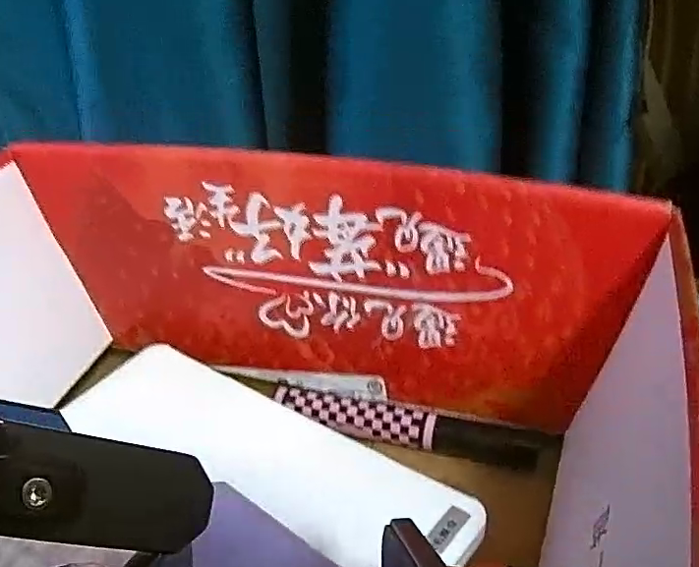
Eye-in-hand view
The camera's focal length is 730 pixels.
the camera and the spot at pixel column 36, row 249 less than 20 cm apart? no
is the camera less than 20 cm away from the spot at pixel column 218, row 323 no
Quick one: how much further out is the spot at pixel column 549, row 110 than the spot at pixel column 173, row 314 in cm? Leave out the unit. 11.9
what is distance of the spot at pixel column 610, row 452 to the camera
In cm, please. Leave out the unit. 22.3
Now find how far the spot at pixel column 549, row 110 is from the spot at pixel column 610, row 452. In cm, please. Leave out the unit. 29.6
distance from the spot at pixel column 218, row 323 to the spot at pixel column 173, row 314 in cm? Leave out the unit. 2.4
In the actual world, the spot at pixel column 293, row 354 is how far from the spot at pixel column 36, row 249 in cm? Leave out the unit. 13.5
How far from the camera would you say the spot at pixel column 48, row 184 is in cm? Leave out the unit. 33.0
